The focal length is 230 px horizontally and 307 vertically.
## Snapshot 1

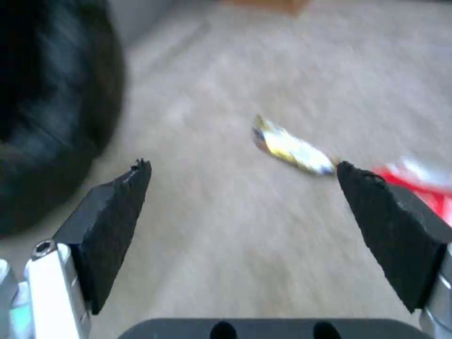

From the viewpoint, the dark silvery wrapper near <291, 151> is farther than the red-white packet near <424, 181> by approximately eleven centimetres.
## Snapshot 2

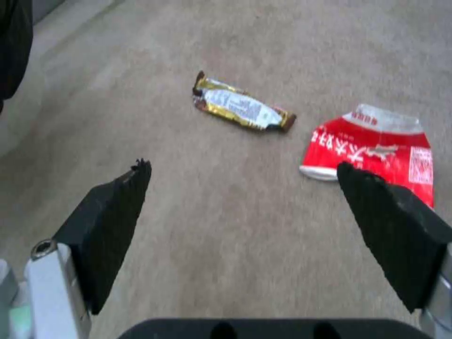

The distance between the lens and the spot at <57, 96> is forty-nine centimetres.
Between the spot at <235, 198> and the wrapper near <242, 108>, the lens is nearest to the spot at <235, 198>.
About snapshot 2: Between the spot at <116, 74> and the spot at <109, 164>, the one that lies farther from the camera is the spot at <116, 74>.
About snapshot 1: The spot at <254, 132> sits fifty-five centimetres from the camera.
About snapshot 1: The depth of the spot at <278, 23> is ninety-two centimetres.
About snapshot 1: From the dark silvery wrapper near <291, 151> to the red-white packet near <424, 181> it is twenty-two centimetres.
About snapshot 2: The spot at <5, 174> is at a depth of thirty-nine centimetres.
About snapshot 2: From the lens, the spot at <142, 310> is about twenty-six centimetres away.
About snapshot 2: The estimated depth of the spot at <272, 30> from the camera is fifty-six centimetres.
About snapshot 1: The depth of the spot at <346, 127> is fifty-four centimetres.
